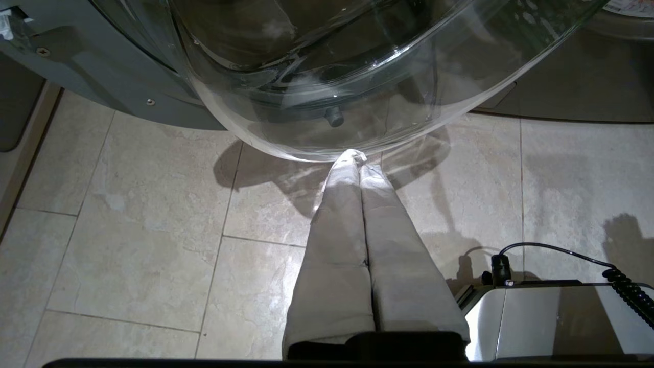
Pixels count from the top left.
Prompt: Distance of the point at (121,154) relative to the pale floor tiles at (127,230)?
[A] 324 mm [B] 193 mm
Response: [B]

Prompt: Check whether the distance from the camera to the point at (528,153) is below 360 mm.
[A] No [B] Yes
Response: [A]

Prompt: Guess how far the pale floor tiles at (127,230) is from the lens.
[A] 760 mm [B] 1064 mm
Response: [A]

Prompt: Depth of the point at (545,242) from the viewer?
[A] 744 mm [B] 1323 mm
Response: [A]

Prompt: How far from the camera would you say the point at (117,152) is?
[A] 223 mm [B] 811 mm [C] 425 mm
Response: [B]

